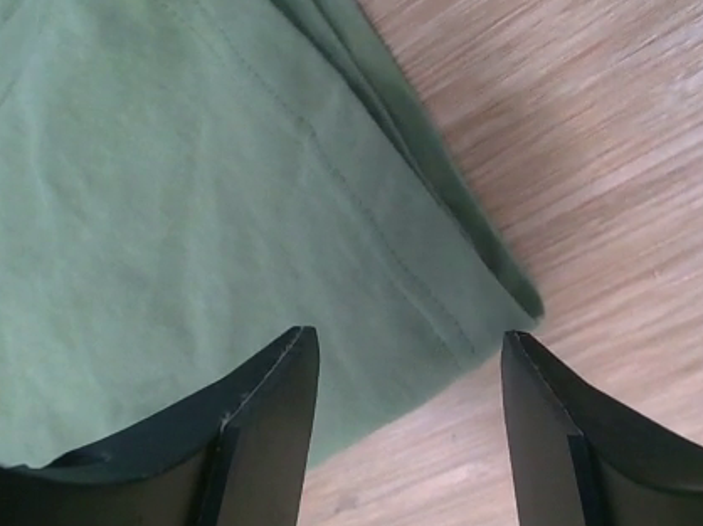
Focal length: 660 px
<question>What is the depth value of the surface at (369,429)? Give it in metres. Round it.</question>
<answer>It's roughly 0.20 metres from the lens.</answer>
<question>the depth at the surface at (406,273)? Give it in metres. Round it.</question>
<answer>Approximately 0.18 metres.</answer>
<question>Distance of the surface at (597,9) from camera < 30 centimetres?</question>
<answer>yes</answer>
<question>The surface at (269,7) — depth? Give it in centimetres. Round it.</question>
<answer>Close to 17 centimetres.</answer>
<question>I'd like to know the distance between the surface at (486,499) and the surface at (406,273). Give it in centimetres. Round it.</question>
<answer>About 7 centimetres, straight-line.</answer>
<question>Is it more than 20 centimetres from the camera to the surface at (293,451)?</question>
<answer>no</answer>
